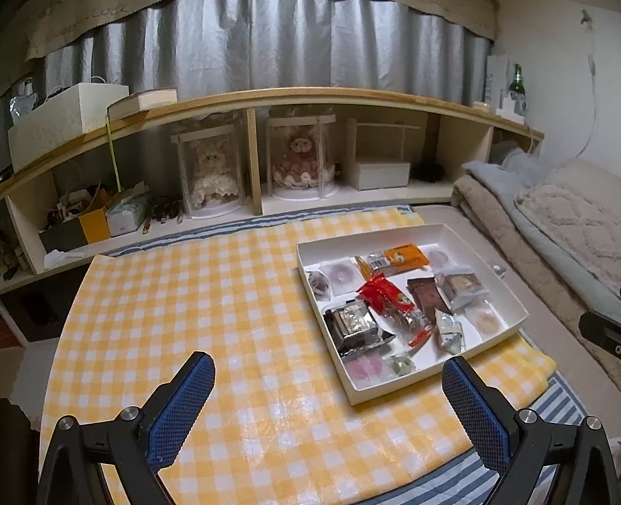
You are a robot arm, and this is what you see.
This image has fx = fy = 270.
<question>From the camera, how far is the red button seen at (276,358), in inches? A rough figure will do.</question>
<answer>This photo doesn't show any red button.</answer>
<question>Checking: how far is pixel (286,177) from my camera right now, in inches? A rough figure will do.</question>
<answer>About 27 inches.</answer>
